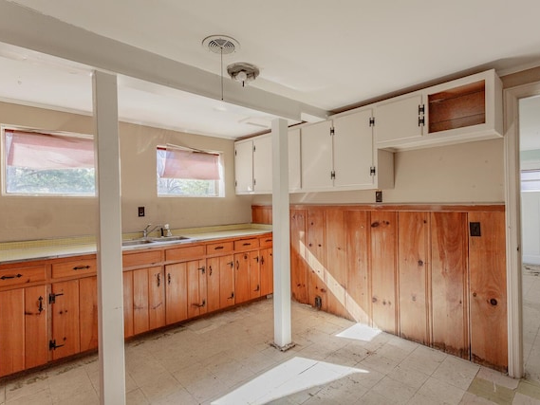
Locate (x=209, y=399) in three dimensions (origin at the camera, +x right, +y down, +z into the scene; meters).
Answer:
(-0.41, 1.35, 2.06)

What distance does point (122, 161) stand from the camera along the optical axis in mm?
3376

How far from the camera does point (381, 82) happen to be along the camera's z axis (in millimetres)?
2410

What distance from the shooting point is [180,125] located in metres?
3.72

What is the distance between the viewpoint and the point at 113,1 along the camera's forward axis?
4.63ft

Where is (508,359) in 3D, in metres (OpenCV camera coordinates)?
(1.80, 1.19, 2.20)

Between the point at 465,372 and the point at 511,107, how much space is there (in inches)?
80.1

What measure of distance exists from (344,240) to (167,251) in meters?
1.90

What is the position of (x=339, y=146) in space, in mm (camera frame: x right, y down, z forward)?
(699, -563, 2990)

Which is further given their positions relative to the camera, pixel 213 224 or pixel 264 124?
pixel 213 224

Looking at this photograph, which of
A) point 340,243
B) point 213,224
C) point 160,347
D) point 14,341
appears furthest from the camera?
point 213,224

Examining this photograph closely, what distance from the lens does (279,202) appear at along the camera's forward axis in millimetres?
2752

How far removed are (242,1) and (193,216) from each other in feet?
9.65

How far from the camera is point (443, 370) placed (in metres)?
2.30

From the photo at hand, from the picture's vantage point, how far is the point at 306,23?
1588 mm

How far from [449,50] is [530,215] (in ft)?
18.0

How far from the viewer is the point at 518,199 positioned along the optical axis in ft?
7.07

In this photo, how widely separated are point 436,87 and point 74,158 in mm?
3406

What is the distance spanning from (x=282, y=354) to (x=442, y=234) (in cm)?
175

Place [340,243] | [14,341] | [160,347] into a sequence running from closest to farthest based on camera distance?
1. [14,341]
2. [160,347]
3. [340,243]

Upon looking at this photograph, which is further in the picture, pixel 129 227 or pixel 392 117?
pixel 129 227

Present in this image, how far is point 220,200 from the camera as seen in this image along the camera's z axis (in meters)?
4.27

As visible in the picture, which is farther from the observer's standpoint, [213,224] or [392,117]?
[213,224]
